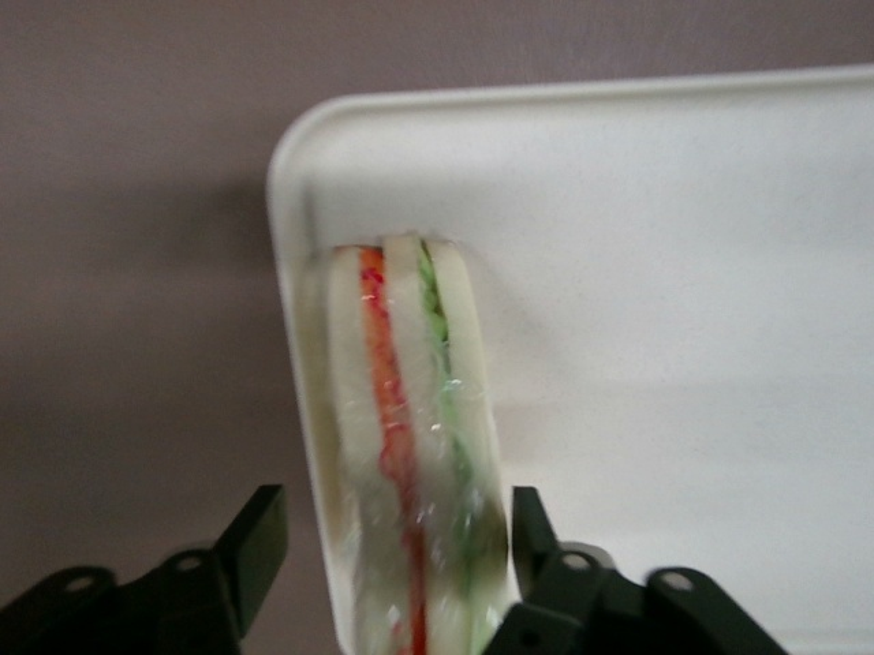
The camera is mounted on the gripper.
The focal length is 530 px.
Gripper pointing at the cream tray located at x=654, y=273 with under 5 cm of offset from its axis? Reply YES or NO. NO
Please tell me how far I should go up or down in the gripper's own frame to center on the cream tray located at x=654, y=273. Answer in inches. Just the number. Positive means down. -2.7
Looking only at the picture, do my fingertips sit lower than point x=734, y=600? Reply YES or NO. NO
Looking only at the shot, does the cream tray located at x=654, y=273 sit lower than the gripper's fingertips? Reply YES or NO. NO
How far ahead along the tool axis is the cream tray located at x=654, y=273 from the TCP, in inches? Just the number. 1.9
